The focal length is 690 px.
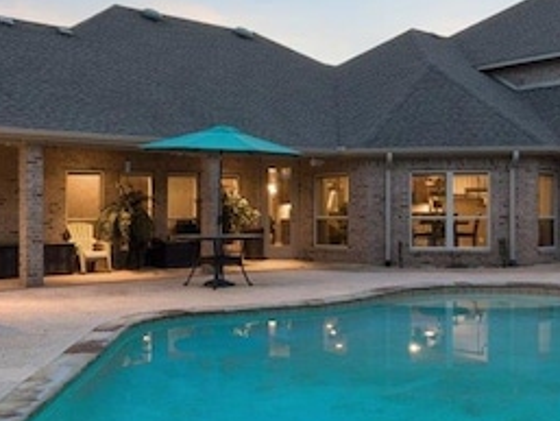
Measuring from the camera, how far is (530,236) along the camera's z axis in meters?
16.2

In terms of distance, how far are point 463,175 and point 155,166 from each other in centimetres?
718

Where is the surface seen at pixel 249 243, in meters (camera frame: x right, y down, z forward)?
(-0.81, 0.85, 17.93)

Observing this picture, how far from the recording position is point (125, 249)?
15285 mm

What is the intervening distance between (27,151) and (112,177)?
3.36m

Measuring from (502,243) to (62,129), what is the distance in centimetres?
994

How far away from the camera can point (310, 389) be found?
6814mm

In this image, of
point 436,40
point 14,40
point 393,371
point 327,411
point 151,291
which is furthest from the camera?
point 436,40

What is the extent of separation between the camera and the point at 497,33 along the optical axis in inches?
851

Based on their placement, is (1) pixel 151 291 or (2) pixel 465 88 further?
(2) pixel 465 88

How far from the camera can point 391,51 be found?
2049cm

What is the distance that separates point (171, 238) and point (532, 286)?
24.2 feet

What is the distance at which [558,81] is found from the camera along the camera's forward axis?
760 inches

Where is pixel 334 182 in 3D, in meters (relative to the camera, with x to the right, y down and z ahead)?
(1.35, -0.71, 17.35)

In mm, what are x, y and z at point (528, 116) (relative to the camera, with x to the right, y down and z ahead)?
(6254, -2364, 17653)

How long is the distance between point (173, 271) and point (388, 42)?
1044 cm

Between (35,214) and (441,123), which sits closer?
(35,214)

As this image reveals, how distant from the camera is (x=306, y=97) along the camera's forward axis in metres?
19.2

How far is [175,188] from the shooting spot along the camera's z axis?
16.6m

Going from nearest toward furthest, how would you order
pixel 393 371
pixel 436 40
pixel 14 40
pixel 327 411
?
1. pixel 327 411
2. pixel 393 371
3. pixel 14 40
4. pixel 436 40

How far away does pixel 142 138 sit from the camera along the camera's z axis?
13.6 meters

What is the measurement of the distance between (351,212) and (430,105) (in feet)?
10.9

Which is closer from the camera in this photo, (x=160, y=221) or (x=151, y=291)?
(x=151, y=291)
